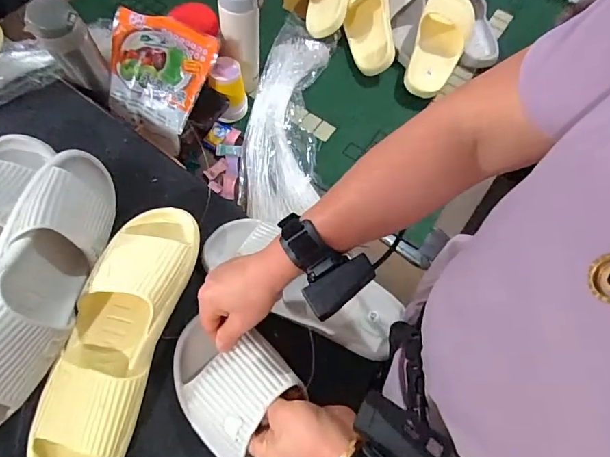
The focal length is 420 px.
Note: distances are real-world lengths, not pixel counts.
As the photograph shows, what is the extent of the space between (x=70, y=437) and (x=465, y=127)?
45.8cm

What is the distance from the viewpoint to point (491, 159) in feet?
1.145

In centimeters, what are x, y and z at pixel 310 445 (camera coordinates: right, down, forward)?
(0.4, 18.3, 37.6)

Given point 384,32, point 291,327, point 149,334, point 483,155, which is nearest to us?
point 483,155

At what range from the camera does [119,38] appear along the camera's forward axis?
2.081 feet

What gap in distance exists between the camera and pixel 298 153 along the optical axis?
27.91 inches

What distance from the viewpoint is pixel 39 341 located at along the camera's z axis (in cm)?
39.4

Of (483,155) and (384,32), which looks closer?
(483,155)

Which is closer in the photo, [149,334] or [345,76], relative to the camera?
[149,334]

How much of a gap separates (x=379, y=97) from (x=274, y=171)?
0.275 m

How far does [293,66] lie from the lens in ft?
2.548

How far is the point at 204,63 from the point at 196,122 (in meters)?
0.096

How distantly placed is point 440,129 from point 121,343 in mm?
383

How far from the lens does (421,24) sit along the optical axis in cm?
79.7

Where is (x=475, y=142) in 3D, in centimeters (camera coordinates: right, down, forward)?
(13.9, -7.1, 34.1)

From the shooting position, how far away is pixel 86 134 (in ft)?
1.920

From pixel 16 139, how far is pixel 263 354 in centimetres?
40.8

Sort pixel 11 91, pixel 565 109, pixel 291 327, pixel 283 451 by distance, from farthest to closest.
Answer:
pixel 11 91 → pixel 291 327 → pixel 283 451 → pixel 565 109

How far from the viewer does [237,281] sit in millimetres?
414

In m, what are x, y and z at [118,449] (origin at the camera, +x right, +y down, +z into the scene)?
(-0.184, 0.216, 0.426)

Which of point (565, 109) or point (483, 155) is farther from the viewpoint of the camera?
point (483, 155)

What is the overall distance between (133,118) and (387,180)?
1.603ft

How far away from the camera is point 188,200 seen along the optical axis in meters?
0.575
